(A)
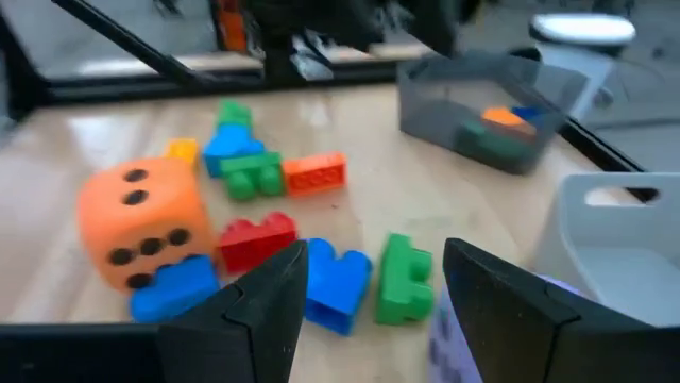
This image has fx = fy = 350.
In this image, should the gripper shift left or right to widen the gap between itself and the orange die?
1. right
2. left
1.
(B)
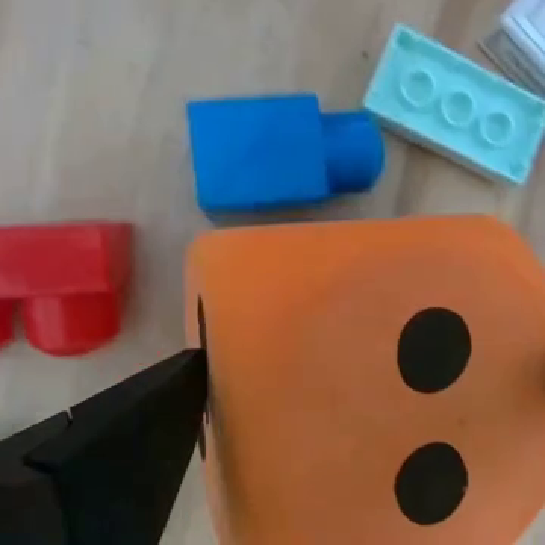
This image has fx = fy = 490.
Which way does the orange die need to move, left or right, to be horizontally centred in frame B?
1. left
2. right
1.
